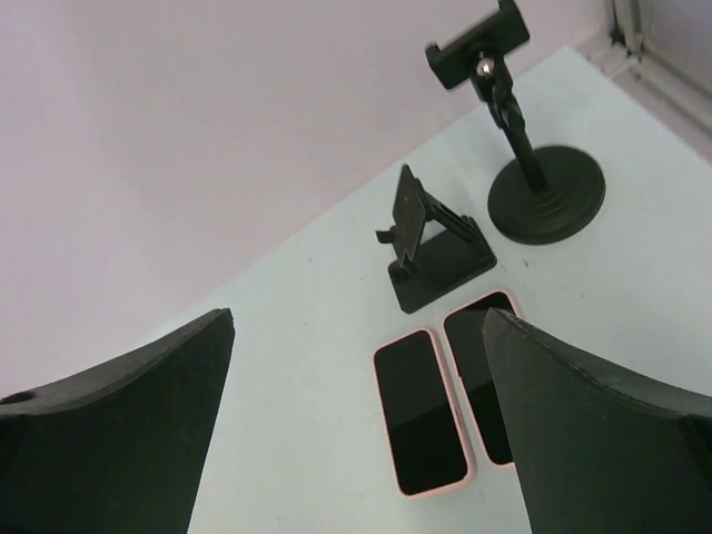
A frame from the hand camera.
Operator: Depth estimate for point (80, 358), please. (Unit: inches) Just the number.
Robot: 29.9
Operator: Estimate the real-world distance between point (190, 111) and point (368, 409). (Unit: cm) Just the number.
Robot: 37.5
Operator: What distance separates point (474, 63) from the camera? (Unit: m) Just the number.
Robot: 0.325
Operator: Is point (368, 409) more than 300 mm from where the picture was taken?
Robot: Yes
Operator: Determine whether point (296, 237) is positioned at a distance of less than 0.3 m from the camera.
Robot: No
